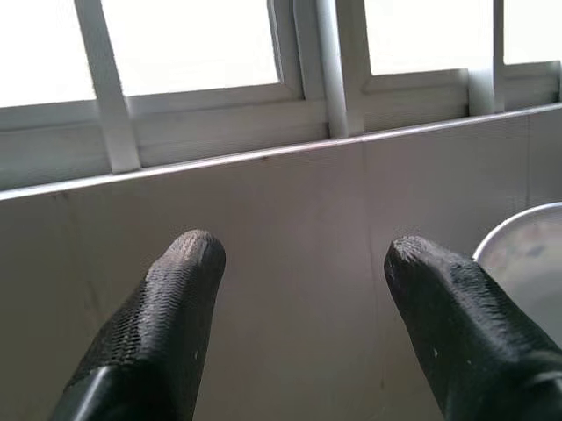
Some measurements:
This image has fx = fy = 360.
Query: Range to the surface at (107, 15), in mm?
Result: Roughly 279 mm
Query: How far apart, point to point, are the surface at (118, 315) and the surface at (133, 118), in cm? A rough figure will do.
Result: Roughly 28 cm
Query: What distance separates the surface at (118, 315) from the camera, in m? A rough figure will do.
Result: Roughly 0.07 m
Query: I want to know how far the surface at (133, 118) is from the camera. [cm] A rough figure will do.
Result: Roughly 30 cm
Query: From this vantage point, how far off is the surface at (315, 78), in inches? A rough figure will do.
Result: Roughly 15 in
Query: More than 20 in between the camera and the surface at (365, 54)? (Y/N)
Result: N
